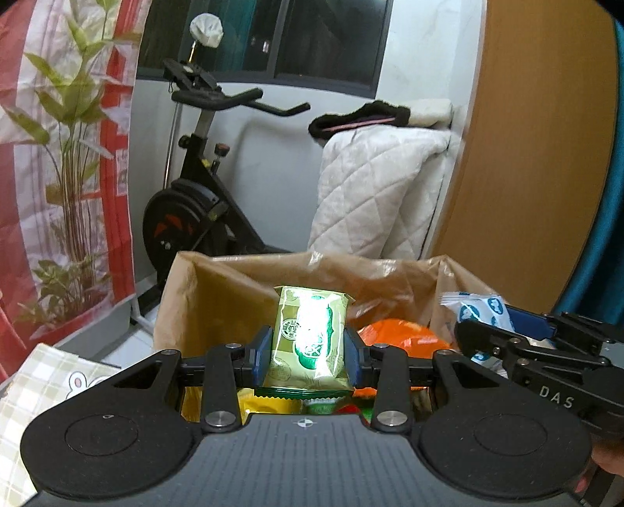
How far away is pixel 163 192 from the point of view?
1.048m

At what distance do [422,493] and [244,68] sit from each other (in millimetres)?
1573

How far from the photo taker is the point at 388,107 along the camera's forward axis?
68.8cm

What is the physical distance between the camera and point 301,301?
0.152 meters

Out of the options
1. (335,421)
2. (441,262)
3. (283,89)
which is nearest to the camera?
(335,421)

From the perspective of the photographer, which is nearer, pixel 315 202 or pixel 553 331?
pixel 553 331

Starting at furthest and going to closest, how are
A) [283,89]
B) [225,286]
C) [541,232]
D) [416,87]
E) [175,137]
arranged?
[175,137] > [283,89] > [416,87] > [541,232] > [225,286]

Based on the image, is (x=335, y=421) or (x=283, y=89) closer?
(x=335, y=421)

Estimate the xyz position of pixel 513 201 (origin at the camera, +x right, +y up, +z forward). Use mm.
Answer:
(359, 105, 411)

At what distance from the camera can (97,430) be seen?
0.044 m

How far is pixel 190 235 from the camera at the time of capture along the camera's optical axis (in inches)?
41.38

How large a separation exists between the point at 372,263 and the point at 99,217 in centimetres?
82.0

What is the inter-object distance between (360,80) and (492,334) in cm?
120.9

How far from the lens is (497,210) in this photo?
16.88 inches

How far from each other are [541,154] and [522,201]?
3.77 inches

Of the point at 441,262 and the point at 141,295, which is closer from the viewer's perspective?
the point at 441,262

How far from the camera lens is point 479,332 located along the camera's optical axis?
0.164 metres

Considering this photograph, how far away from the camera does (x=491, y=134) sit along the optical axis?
1.262ft

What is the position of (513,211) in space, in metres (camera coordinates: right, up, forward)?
(0.363, 0.088, 0.418)

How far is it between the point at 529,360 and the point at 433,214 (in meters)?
0.576

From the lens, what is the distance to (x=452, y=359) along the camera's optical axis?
0.288ft

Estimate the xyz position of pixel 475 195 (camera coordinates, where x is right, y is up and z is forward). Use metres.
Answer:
(0.288, 0.115, 0.435)

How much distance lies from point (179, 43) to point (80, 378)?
1.645m
